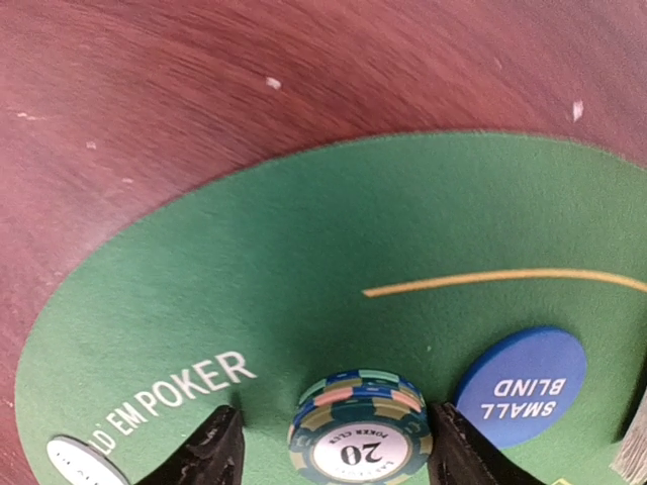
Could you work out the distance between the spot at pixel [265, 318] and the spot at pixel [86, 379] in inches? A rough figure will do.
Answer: Around 3 inches
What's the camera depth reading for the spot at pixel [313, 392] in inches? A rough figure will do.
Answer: Around 3 inches
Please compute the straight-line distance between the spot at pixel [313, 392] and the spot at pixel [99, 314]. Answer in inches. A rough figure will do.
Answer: Around 3 inches
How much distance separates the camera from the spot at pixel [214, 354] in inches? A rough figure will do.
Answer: Around 3 inches
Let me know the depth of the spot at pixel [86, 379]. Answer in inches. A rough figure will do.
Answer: Around 4 inches
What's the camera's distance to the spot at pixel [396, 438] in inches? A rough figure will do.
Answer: Around 3 inches
